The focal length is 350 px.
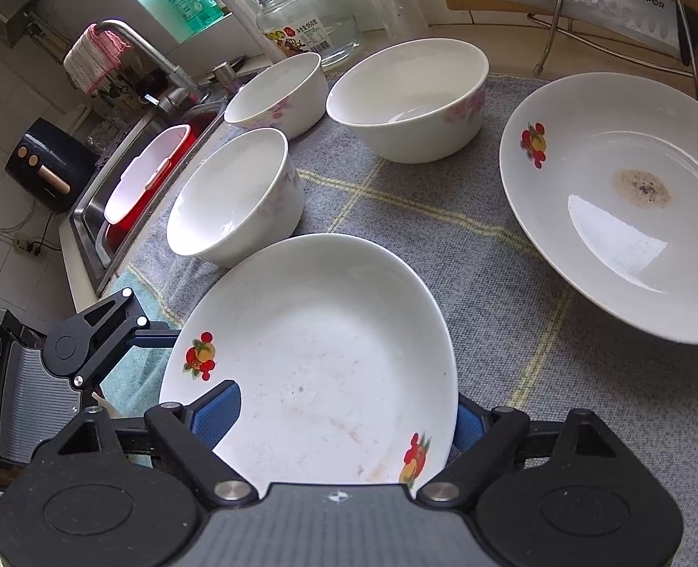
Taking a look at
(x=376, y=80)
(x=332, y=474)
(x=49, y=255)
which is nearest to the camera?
(x=332, y=474)

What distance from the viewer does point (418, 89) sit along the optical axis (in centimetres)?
24.2

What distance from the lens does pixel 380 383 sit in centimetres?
17.0

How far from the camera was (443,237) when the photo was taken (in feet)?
0.65

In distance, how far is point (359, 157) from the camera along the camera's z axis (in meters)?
0.27

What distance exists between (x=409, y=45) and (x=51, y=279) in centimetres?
197.7

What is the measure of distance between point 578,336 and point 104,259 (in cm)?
61.8

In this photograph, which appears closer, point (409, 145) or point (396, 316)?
point (396, 316)

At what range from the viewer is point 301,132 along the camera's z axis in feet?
1.00

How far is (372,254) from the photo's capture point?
17.7 centimetres

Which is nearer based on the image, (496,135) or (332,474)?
(332,474)

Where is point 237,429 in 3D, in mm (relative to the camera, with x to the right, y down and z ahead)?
(-68, 88, 195)

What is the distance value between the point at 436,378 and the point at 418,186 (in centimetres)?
13.6

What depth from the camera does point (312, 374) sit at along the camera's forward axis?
7.50 inches

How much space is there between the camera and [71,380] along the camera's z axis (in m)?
0.18

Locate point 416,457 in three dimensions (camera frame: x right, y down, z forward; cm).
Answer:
(2.8, 7.2, 13.2)

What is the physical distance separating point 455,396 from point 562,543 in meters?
0.08

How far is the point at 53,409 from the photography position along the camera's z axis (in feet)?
0.54

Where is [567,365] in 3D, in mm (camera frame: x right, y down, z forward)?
(101, 36, 138)

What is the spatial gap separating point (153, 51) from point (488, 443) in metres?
0.74

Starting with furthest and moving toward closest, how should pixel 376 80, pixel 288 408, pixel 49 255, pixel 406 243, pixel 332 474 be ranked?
pixel 49 255 > pixel 376 80 > pixel 406 243 > pixel 288 408 > pixel 332 474

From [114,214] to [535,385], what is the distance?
25.09 inches

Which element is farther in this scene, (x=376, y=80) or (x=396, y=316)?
(x=376, y=80)
